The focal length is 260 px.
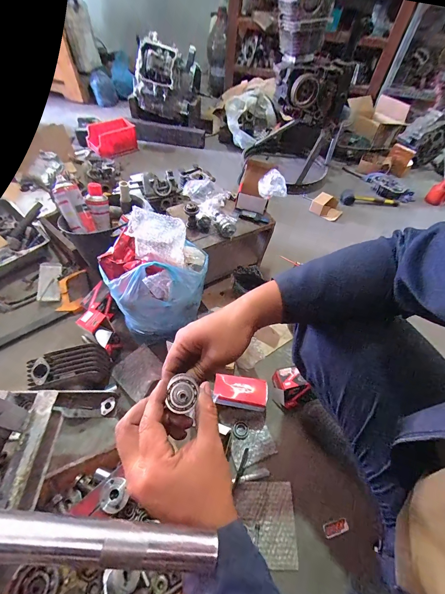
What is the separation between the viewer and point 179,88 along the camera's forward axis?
4.287ft

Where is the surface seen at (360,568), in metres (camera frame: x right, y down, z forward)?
(0.260, 0.513, 0.492)

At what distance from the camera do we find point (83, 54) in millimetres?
1726

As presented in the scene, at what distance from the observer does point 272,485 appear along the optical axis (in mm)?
568

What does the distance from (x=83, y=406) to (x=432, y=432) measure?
0.531 m

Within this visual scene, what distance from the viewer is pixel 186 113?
4.711 feet

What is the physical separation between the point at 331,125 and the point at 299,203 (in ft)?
1.165

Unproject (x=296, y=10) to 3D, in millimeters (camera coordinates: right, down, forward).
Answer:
(232, -899, 820)

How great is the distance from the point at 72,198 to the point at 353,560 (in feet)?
3.404

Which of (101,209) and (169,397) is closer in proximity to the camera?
(169,397)

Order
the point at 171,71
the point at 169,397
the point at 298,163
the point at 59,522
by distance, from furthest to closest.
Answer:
the point at 298,163 > the point at 171,71 > the point at 169,397 > the point at 59,522

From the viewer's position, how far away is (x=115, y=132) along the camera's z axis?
1.318m

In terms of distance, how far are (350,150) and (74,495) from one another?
1.935 m

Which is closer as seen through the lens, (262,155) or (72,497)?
(72,497)

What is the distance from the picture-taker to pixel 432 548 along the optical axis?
0.709 feet

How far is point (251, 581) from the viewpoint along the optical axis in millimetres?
202

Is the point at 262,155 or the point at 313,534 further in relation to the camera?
the point at 262,155

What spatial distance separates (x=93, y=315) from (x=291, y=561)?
68.8 centimetres

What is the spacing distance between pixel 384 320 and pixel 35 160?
155.8cm

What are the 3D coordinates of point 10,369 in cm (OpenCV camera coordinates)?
(-51.5, 17.7, 63.3)

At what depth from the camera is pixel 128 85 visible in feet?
6.271

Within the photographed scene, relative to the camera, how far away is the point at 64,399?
495 millimetres

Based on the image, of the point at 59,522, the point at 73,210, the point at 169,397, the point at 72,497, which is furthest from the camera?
the point at 73,210
